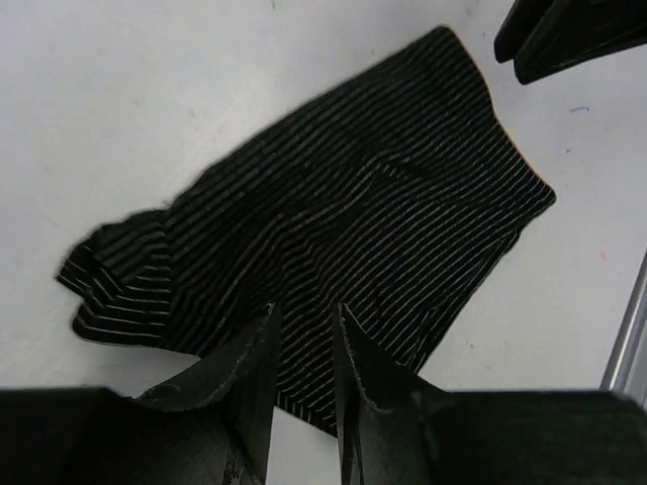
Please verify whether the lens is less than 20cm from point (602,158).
no
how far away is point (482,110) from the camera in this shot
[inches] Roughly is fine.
11
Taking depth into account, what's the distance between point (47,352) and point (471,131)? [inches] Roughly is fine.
11
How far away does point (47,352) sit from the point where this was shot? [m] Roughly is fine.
0.18
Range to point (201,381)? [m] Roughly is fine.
0.08
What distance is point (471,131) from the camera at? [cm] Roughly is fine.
28
